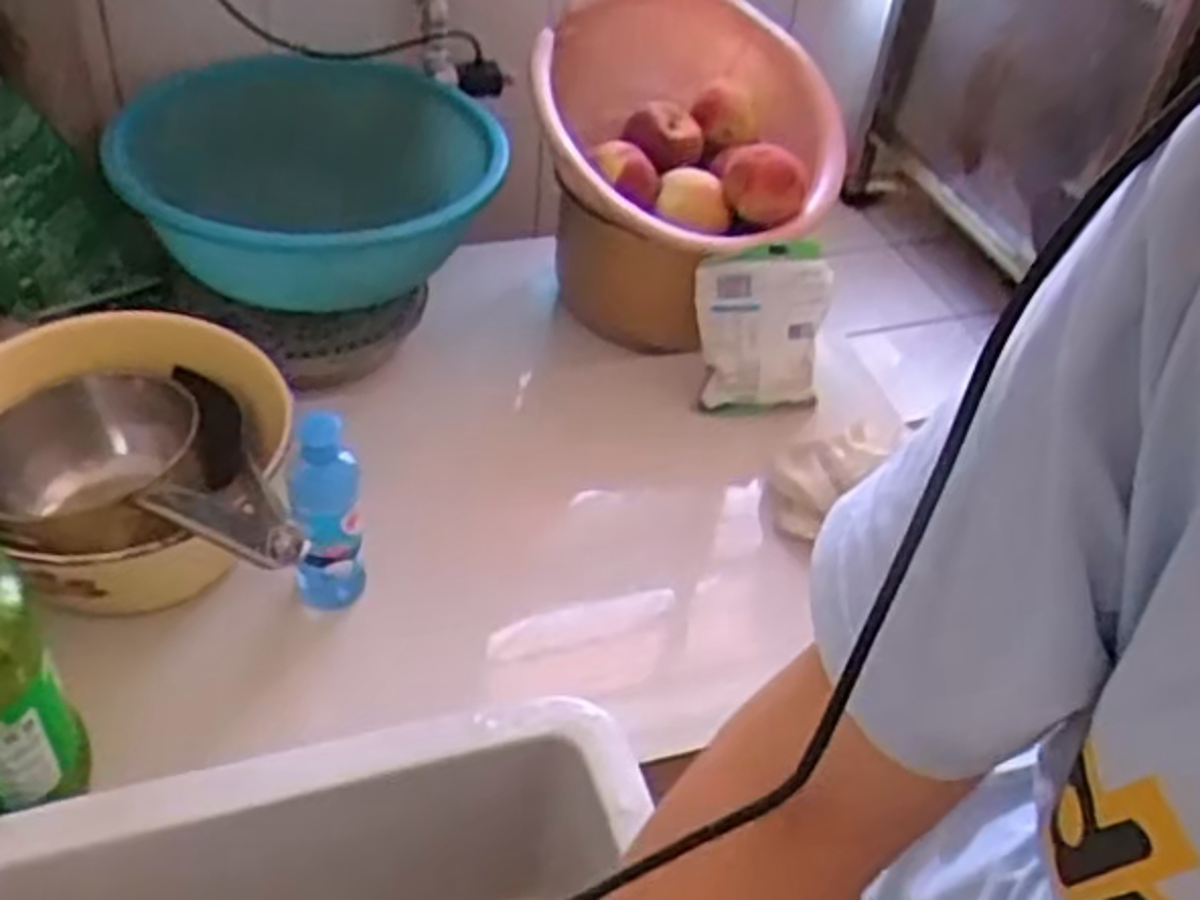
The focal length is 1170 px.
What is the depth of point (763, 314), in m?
0.96
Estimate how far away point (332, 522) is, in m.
0.79
